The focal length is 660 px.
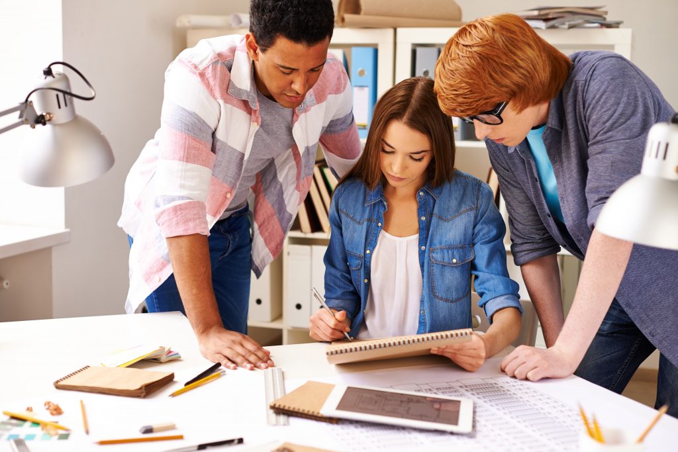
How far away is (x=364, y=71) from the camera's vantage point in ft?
8.87

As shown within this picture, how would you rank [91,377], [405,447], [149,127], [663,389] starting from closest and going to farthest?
[405,447], [91,377], [663,389], [149,127]

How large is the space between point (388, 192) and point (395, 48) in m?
1.26

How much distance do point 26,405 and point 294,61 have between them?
2.61 ft

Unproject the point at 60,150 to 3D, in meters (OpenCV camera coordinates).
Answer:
(-0.51, -0.14, 1.21)

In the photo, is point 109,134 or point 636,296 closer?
point 636,296

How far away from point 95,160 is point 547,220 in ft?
3.01

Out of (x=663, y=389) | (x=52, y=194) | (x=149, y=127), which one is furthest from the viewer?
(x=149, y=127)

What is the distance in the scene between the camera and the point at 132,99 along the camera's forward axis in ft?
8.44

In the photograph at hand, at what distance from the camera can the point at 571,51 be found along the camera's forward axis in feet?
9.30

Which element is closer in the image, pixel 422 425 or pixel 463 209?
pixel 422 425

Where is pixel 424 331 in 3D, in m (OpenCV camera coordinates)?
(0.20, 0.24, 1.52)

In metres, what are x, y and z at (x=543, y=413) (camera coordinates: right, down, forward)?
(0.33, 0.30, 1.06)

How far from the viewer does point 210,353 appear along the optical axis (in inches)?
50.0

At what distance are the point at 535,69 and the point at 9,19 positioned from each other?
1.82m

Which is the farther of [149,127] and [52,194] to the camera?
[149,127]

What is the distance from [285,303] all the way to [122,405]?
186 cm

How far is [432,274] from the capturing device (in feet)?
5.00

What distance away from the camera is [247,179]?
1704 millimetres

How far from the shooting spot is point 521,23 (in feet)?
3.96

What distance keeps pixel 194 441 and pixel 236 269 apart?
88 cm

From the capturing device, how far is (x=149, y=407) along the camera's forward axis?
107cm

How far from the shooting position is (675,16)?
2.90 metres
